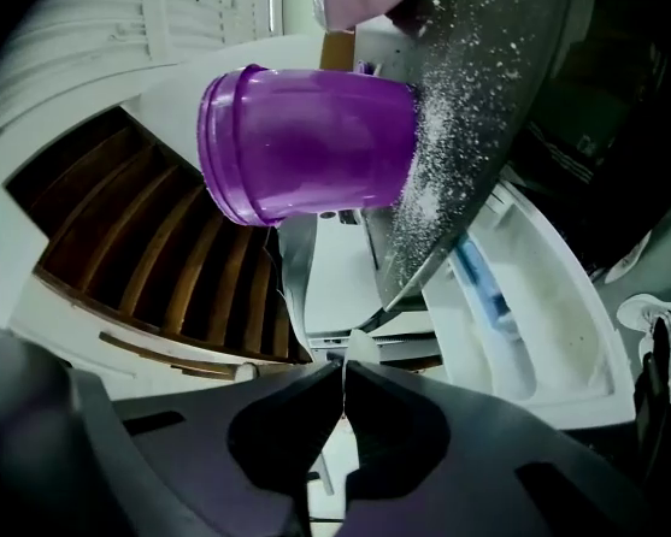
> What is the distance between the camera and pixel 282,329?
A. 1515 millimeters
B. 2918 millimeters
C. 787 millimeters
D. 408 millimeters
A
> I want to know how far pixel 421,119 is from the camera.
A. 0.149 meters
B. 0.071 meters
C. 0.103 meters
C
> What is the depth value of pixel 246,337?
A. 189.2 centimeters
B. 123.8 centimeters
B
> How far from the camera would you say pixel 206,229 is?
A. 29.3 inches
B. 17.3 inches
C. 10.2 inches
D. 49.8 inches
D
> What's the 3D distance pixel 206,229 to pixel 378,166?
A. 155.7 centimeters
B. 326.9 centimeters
A
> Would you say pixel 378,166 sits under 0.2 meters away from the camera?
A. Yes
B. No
A
